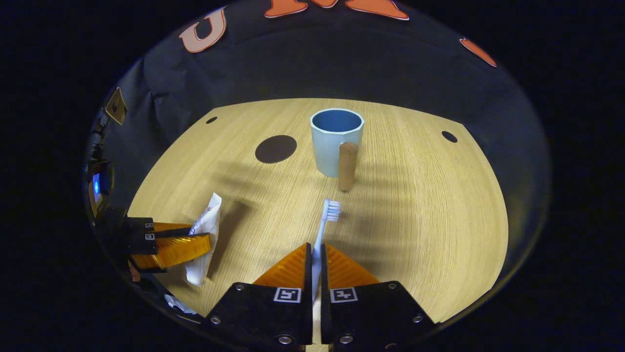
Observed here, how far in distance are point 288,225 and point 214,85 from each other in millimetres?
639

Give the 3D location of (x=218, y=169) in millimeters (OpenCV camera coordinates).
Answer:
(-220, -26, 313)

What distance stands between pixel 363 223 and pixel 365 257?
54mm

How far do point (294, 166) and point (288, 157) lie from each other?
0.030 m

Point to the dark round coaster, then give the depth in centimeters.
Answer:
[276,148], 32.7 centimeters

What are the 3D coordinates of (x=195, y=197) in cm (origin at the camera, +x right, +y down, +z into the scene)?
(-25.5, 4.2, 26.7)

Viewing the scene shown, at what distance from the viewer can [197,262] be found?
0.132 m

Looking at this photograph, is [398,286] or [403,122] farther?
[403,122]

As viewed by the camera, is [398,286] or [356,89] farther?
[356,89]

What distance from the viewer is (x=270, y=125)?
398 mm

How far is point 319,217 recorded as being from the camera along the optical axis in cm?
21.5

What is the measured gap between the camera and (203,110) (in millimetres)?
528

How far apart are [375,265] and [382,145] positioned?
258 mm

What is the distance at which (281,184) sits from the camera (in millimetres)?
263

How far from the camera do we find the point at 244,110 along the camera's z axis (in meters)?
0.491

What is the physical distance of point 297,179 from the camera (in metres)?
0.265

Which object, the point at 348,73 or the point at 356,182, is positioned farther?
the point at 348,73

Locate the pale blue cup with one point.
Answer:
[336,146]

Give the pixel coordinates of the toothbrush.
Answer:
(322, 229)

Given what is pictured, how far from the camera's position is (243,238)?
0.204m
